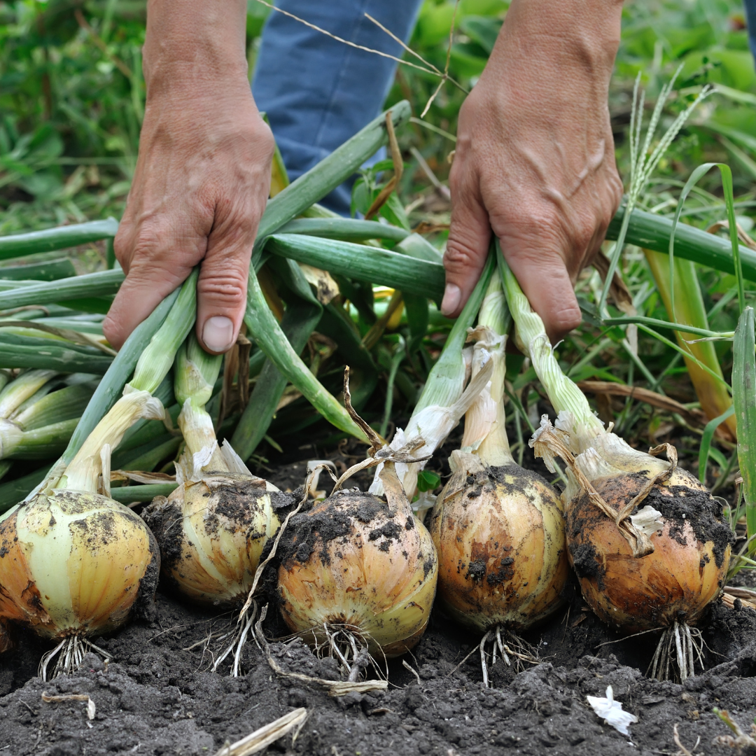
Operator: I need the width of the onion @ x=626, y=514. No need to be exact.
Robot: Approx. 0.07 m.
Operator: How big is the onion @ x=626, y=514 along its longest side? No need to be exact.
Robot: Approx. 0.20 m.
